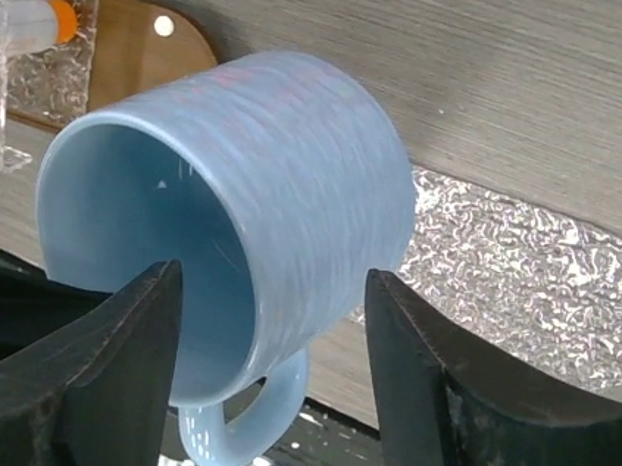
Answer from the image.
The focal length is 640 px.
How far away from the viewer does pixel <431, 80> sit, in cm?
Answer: 37.0
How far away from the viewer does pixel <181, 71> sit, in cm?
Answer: 38.2
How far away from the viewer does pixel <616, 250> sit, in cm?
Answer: 37.6
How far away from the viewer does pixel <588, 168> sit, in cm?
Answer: 36.5
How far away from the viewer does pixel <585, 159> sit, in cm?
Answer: 36.4
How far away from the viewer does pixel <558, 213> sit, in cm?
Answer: 37.7
